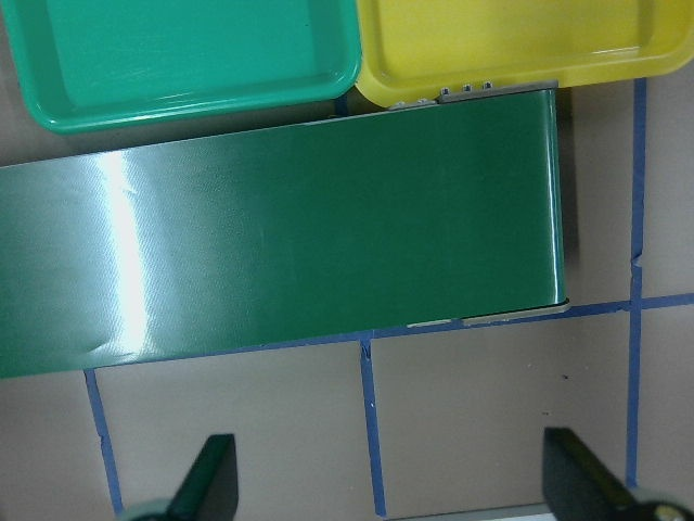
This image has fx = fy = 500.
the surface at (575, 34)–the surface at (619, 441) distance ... 36.1 centimeters
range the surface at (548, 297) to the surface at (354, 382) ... 18.5 centimeters
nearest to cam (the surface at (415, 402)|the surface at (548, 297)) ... the surface at (548, 297)
